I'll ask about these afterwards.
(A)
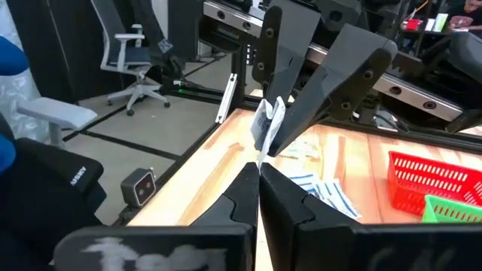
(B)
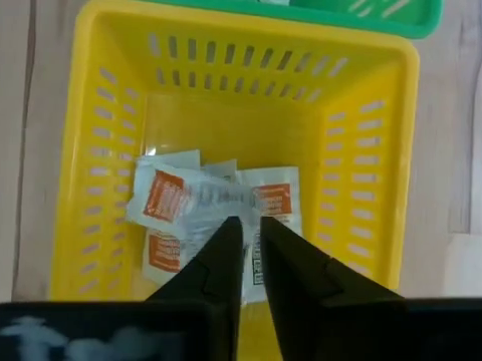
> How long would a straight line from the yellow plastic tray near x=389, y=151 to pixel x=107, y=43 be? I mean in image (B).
10.3 centimeters
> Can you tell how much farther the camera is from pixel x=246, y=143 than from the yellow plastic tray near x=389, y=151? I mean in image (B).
4.4 centimeters
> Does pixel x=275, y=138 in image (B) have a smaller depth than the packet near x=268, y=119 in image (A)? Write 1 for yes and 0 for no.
0
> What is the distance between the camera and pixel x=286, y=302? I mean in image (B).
8.0 centimeters
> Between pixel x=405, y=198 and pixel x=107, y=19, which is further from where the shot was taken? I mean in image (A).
Pixel x=107, y=19
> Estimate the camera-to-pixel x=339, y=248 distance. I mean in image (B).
14.0 centimeters
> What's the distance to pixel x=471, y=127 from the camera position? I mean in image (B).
17.8 centimeters
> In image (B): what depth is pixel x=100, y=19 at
9.9 centimeters
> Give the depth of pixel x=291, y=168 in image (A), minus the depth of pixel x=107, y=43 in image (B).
40.2 centimeters
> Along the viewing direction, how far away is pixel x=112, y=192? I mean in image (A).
151.9 centimeters
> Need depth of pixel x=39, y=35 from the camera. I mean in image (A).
206.6 centimeters
